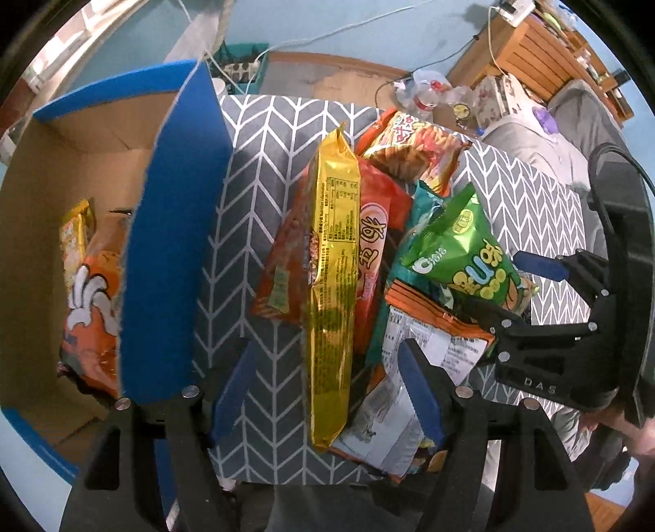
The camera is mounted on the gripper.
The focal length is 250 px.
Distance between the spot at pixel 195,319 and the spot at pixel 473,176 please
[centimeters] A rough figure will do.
32 cm
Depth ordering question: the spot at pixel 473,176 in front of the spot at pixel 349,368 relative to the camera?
nope
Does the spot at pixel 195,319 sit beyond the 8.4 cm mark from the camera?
yep
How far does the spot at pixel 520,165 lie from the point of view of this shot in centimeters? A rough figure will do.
25 cm
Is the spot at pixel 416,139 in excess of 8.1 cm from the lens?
yep
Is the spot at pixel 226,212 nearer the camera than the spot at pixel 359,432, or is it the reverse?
the spot at pixel 359,432
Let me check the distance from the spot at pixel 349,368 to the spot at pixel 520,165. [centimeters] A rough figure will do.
35 cm
